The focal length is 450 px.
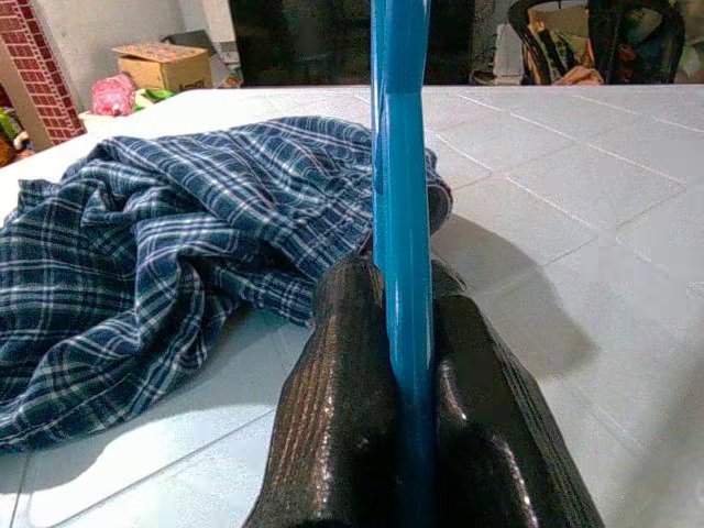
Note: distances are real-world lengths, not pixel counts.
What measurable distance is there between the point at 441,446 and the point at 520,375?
1.5cm

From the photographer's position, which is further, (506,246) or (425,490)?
(506,246)

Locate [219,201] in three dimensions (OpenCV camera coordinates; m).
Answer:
(-0.064, -0.029, 0.221)

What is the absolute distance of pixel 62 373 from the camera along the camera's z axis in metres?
0.19

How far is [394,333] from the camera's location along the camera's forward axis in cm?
6.5

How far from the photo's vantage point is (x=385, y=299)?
0.07 meters

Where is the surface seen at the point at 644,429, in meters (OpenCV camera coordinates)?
(0.119, 0.067, 0.180)

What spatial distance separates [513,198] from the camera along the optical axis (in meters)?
0.35

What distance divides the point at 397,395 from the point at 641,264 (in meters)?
0.27

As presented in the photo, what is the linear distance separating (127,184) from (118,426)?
0.14 meters

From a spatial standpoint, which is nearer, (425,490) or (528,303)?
(425,490)

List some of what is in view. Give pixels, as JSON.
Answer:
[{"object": "hanger bar", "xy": [397, 132]}]

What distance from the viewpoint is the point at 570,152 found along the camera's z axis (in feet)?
1.37

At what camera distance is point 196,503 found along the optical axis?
0.17 meters

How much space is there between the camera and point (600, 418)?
18.5cm

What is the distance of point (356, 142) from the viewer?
0.899 ft

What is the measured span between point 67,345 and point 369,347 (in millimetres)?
187

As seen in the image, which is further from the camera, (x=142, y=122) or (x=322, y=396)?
(x=142, y=122)
